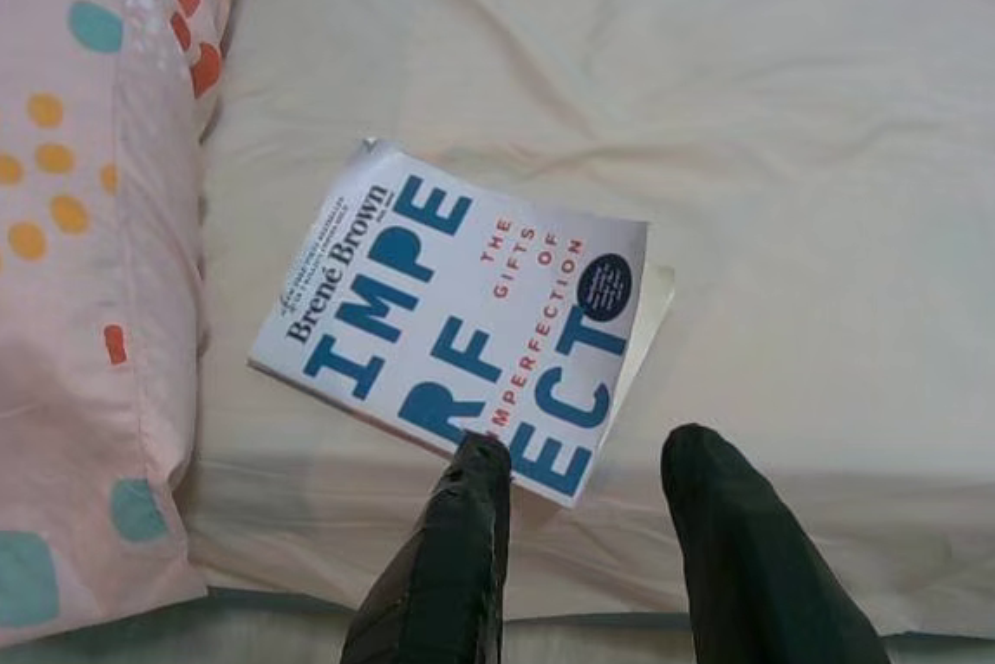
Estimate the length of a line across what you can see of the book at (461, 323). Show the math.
Real span: about 14.8 cm
Edge pixels: (409, 436), (518, 200)
Apparent span = sqrt((518 - 409)^2 + (436 - 200)^2) = 260 px
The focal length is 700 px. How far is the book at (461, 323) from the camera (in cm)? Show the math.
Distance = focal length * real span / apparent span = 700 * 14.8 / 260 = 39.8 cm
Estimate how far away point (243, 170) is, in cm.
45.4
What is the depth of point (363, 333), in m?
0.387
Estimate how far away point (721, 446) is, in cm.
9.7
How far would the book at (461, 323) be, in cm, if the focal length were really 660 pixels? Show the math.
Distance = focal length * real span / apparent span = 660 * 14.8 / 260 = 37.6 cm
